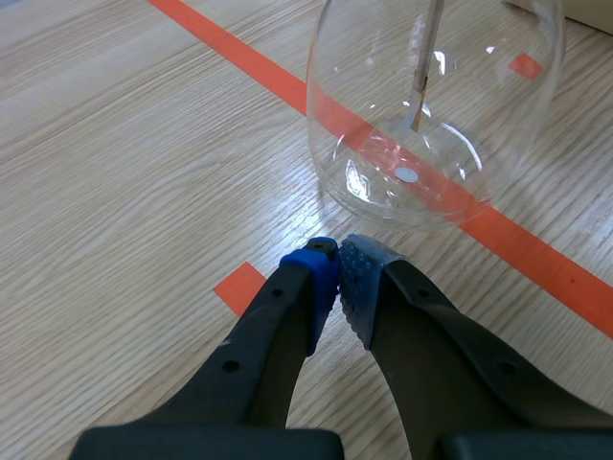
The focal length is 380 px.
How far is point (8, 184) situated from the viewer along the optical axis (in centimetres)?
21.2

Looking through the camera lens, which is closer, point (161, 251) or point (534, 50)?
point (161, 251)

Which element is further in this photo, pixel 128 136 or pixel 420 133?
pixel 128 136

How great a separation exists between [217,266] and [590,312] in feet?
0.505

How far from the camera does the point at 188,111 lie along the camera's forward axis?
0.230 metres

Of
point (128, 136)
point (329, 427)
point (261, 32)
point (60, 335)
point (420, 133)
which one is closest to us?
point (329, 427)

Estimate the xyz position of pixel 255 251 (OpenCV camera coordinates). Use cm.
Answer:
(-2.5, 0.6, 17.3)

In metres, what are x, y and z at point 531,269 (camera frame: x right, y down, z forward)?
(0.093, 0.013, 0.157)

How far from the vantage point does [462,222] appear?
0.561ft

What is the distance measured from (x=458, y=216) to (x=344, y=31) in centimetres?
16.6

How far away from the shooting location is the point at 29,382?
0.150 meters

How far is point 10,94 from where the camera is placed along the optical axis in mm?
260

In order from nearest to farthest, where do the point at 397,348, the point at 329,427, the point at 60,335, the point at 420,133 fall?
the point at 397,348 < the point at 329,427 < the point at 60,335 < the point at 420,133

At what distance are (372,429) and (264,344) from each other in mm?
80

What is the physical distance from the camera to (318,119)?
0.707 ft

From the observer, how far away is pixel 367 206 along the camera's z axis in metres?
0.180

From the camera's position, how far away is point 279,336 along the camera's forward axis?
77mm

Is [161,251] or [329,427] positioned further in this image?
[161,251]

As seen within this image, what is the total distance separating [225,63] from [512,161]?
0.623 ft

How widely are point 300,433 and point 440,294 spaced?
0.184 ft

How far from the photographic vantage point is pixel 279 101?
22.7 cm

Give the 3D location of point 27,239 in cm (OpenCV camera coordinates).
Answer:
(-14.3, 0.1, 18.9)

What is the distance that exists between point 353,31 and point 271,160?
12.8 cm
